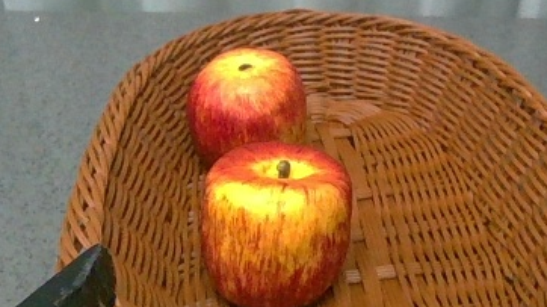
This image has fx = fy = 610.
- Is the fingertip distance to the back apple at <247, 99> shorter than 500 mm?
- Yep.
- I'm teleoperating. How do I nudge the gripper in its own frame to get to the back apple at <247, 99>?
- 38 mm left, 84 mm down, 217 mm forward.
